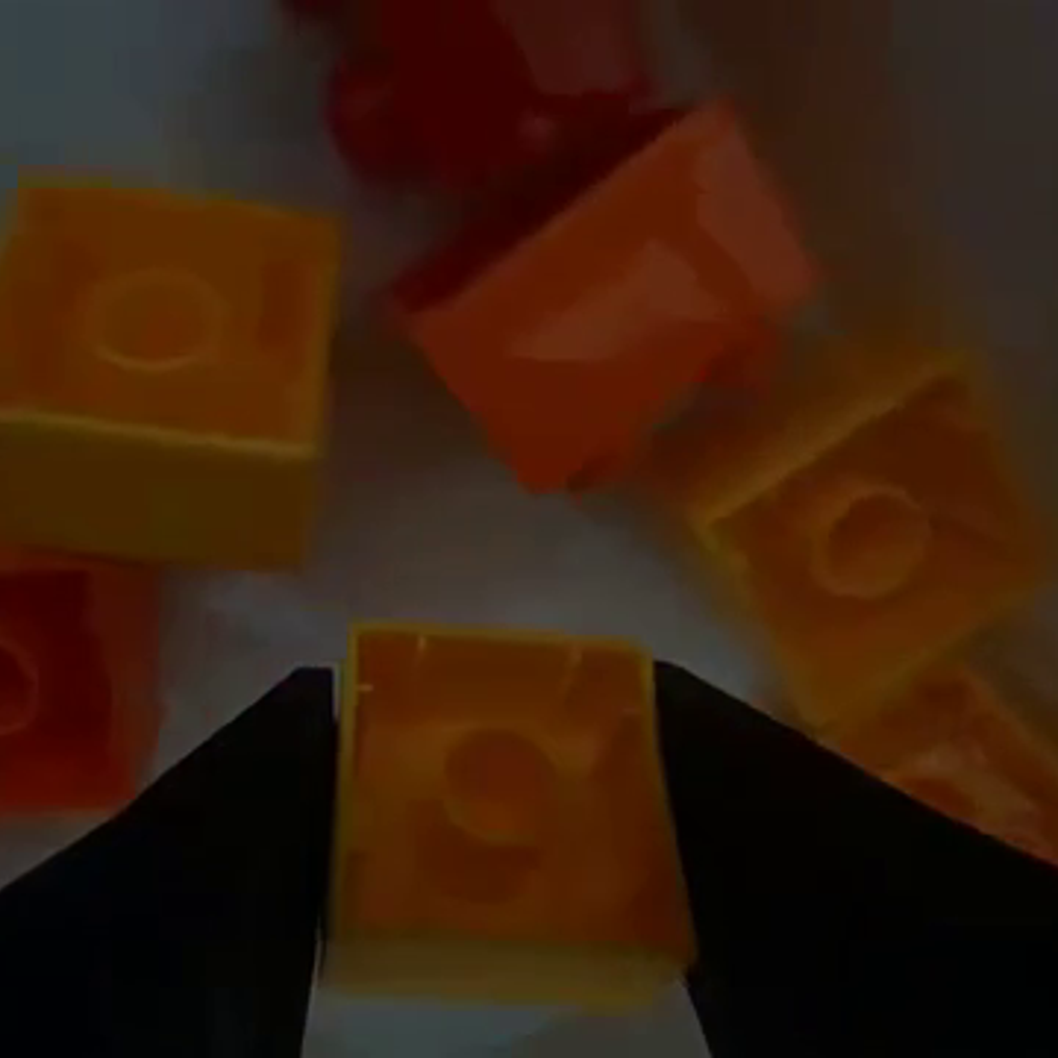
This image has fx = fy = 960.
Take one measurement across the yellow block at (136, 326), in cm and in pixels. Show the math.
Real size ≈ 3.5 cm
Endpoints: (110, 552), (153, 193)
Apparent size = √((153 − 110)² + (552 − 193)²) = 362 px
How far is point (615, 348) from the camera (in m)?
0.089
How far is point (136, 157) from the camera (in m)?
0.111
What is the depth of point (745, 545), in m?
0.109
